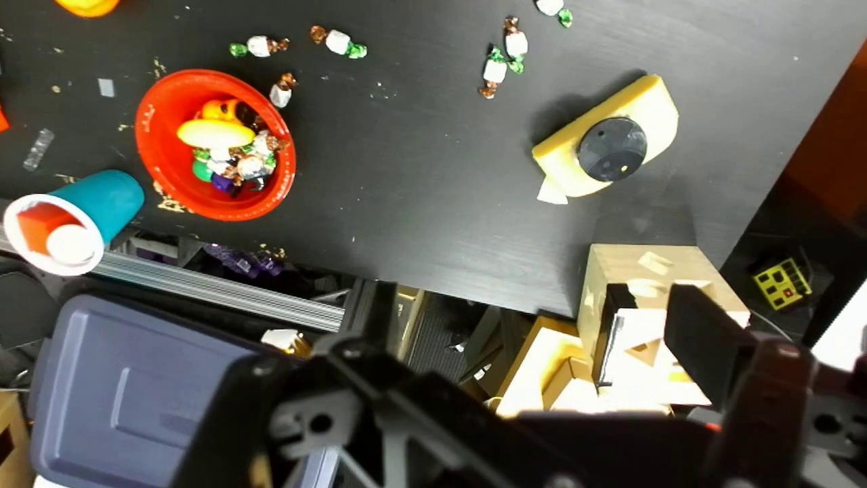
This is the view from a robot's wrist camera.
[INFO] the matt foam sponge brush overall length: 6.6 inches
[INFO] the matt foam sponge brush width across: 3.4 inches
